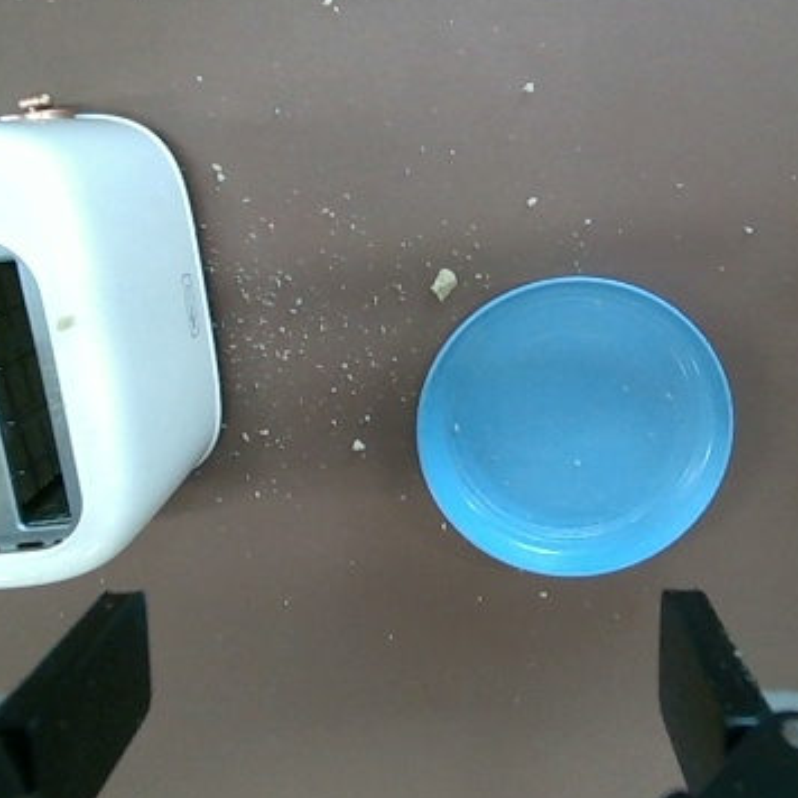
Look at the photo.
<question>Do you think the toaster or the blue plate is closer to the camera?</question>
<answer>the toaster</answer>
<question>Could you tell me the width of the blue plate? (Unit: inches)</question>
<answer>around 7.8 inches</answer>
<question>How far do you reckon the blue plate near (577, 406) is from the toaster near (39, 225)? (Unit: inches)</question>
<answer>around 13.1 inches</answer>
